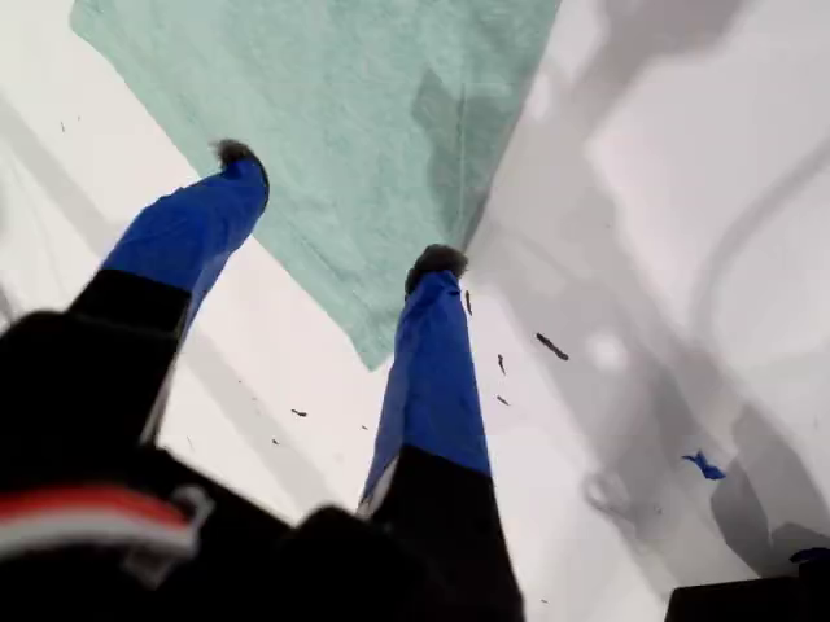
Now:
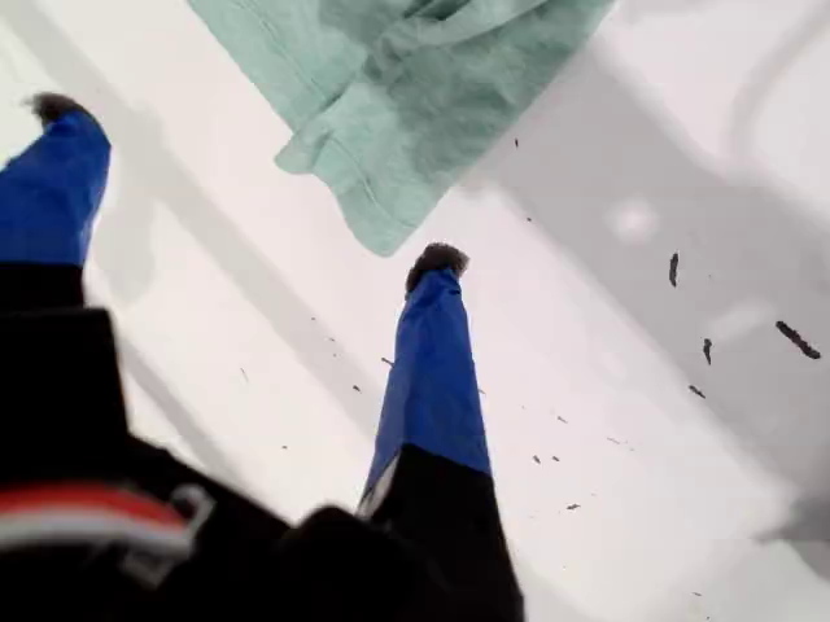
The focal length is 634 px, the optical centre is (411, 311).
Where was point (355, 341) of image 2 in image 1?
[269, 395]
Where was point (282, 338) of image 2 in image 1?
[214, 402]
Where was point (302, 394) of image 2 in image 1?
[232, 454]
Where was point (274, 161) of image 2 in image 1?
hidden
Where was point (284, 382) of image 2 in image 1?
[217, 445]
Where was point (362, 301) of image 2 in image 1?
[272, 357]
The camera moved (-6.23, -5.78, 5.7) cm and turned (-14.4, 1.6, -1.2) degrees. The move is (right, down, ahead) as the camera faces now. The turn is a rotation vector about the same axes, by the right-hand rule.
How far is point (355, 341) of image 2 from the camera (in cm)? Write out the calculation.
Same point in image 1: (269, 395)
Lens distortion: small
With the camera's turn undone = (269, 395) rotated by (14.4, -1.6, 1.2) degrees = (250, 232)
Parallax in y = 232 - 341 = -109 px
Pixels from centre = 232 - 311 = -79 px
Depth = (focal length × move down - pixels from centre × move ahead) / parallax = (634 × (-5.78) - (-79) × 5.7) / (-109) = (-3664.52 - (-450.3)) / (-109) = -3214.22 / (-109) = 29.5 cm
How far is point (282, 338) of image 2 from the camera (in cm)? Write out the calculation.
Same point in image 1: (214, 402)
Lens distortion: small
With the camera's turn undone = (214, 402) rotated by (14.4, -1.6, 1.2) degrees = (195, 237)
Parallax in y = 237 - 338 = -101 px
Pixels from centre = 237 - 311 = -74 px
Depth = (focal length × move down - pixels from centre × move ahead) / parallax = (634 × (-5.78) - (-74) × 5.7) / (-101) = (-3664.52 - (-421.8)) / (-101) = -3242.72 / (-101) = 32.1 cm
